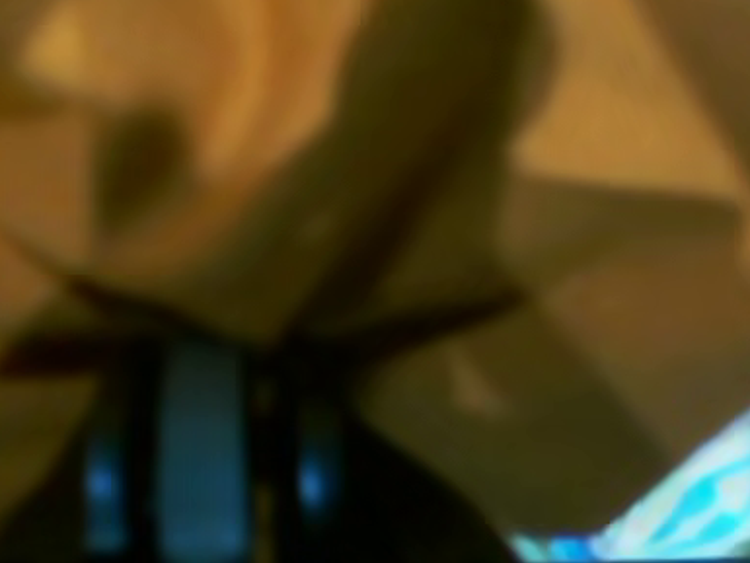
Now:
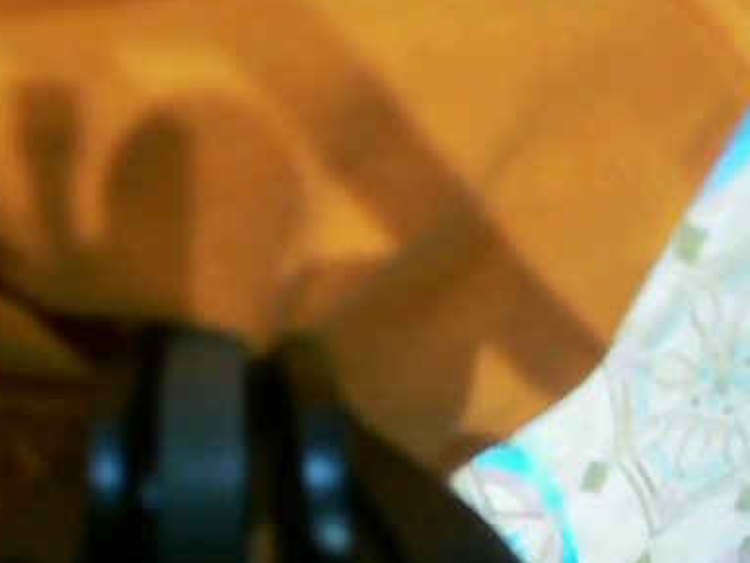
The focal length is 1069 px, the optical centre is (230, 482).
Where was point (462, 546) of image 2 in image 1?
on the gripper
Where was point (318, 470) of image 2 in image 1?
on the gripper
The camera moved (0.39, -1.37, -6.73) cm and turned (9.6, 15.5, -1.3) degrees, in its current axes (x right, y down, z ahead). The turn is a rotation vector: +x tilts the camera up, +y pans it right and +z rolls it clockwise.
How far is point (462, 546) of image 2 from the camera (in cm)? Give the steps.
Same point in image 1: it moves with the camera, so can't triangulate
Depth by eye ≈ 8.6 cm
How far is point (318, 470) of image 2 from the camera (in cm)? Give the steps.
Same point in image 1: it moves with the camera, so can't triangulate
Depth by eye ≈ 9.5 cm
